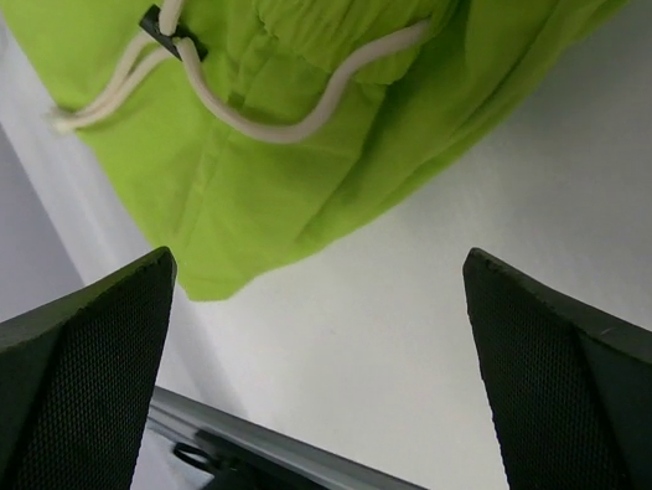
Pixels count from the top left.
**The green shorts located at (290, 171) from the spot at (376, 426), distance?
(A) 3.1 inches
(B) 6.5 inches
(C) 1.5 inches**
B

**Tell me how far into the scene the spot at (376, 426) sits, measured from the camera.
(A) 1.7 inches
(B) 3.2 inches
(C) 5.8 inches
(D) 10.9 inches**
D

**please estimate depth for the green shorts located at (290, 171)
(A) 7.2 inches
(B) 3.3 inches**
A

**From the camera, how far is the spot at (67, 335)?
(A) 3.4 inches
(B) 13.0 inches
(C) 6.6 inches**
A

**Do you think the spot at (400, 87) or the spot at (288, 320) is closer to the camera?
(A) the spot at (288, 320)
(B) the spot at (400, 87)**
B

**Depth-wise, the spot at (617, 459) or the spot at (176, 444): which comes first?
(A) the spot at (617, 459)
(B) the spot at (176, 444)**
A

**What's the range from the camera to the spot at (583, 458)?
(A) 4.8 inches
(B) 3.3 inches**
B

